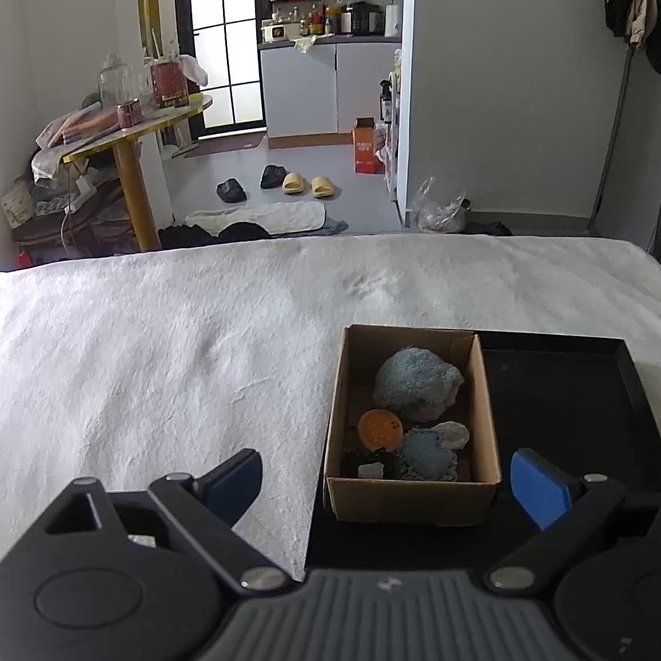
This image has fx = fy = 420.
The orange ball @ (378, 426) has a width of 0.045 m.
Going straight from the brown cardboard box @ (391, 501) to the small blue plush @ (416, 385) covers 0.123 m.
